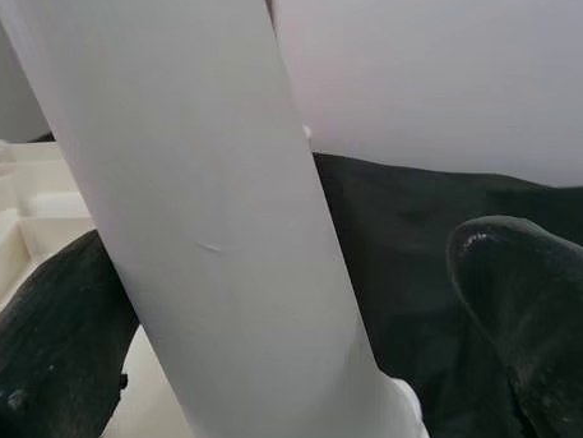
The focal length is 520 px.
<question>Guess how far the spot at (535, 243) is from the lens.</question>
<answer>81 mm</answer>
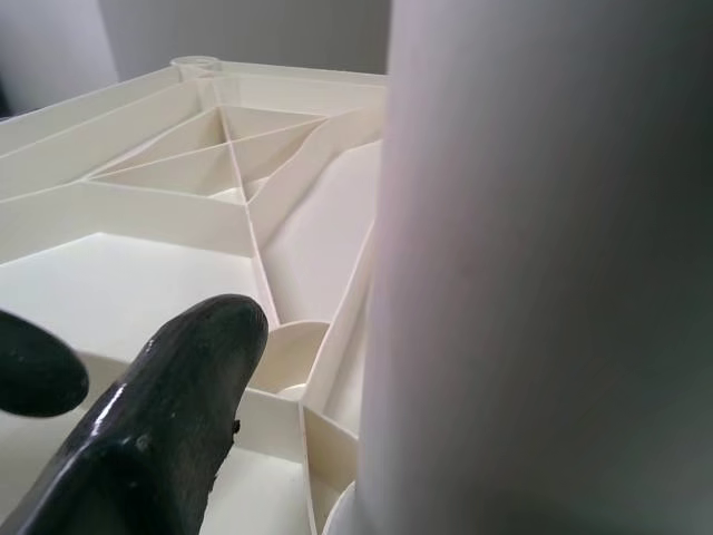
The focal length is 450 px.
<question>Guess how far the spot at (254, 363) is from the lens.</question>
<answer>89 mm</answer>
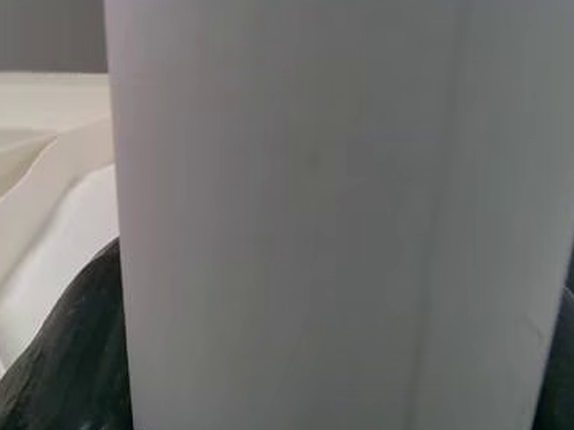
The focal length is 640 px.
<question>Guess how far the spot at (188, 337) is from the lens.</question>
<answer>54 mm</answer>
